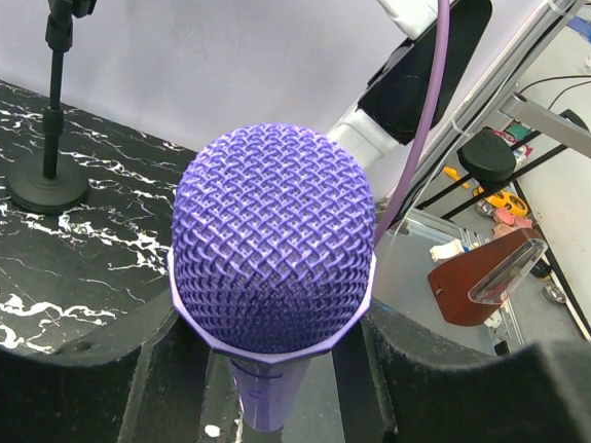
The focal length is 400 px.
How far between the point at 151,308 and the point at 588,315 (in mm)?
2722

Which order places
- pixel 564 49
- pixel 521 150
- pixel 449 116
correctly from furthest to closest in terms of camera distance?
pixel 564 49
pixel 521 150
pixel 449 116

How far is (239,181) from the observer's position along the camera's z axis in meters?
0.08

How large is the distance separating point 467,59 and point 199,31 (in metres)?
0.46

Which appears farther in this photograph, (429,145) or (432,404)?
(429,145)

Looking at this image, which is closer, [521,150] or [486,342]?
[486,342]

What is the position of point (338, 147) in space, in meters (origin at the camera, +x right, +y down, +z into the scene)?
(0.009, -0.016, 0.086)

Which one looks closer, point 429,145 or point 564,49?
point 429,145

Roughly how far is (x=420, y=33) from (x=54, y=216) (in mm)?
521

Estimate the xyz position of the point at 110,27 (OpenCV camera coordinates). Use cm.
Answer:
(-30.0, -31.6, 63.6)

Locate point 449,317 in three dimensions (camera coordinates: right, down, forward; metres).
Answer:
(0.274, 0.170, 0.725)

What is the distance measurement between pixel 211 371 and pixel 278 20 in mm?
523

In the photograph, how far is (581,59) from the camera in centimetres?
273.9

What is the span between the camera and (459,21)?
0.30 metres

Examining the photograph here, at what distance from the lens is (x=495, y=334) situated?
76.3 centimetres

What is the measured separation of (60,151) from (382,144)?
533 mm

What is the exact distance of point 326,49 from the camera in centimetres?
65.3

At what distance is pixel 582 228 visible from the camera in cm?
238.4

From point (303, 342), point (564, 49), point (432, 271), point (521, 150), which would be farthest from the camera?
point (564, 49)

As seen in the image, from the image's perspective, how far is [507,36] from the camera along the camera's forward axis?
62.3cm

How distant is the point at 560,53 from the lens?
2.88 meters

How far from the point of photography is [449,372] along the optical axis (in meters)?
0.05

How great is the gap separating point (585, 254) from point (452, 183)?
83.7 centimetres
